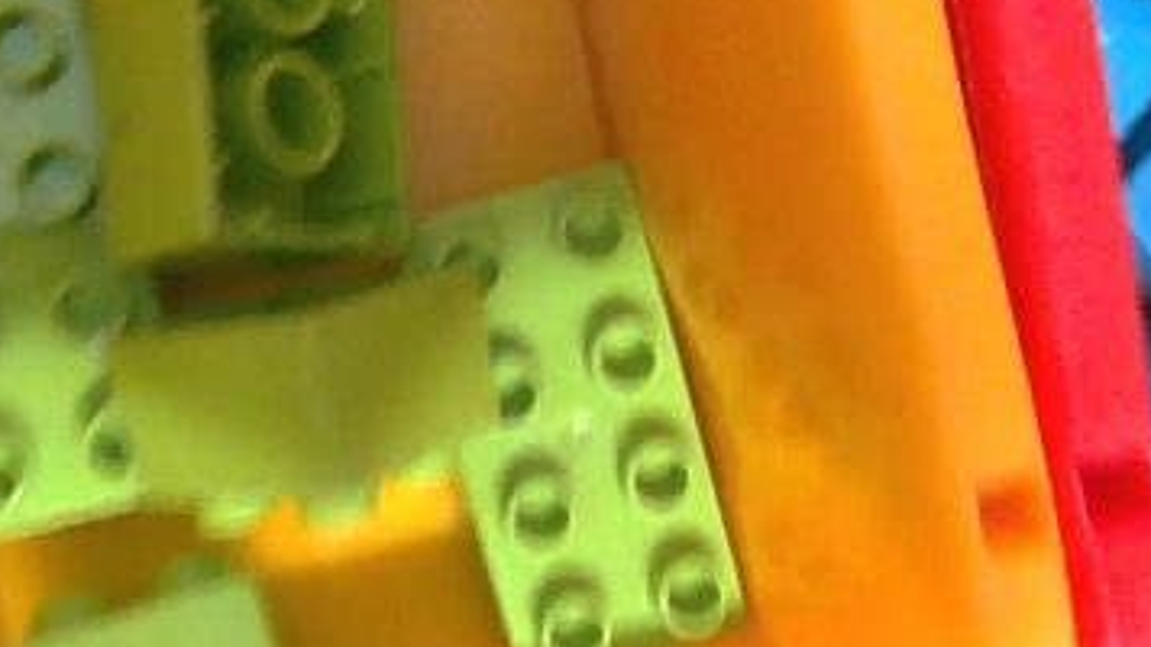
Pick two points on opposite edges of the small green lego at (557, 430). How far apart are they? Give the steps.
True size ≈ 3.0 cm
Edge pixels: (459, 457), (687, 396)
Apparent size = √((687 − 459)² + (457 − 396)²) = 236 px
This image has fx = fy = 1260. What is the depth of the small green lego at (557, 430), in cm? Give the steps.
Distance from the camera = focal length × true size ÷ apparent size = 1260 × 3.0 ÷ 236 = 16.0 cm
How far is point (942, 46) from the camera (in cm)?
10.5
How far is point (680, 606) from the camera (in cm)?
16.5
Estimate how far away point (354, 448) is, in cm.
13.1
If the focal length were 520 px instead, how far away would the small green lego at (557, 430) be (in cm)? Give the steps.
Distance from the camera = focal length × true size ÷ apparent size = 520 × 3.0 ÷ 236 = 6.6 cm
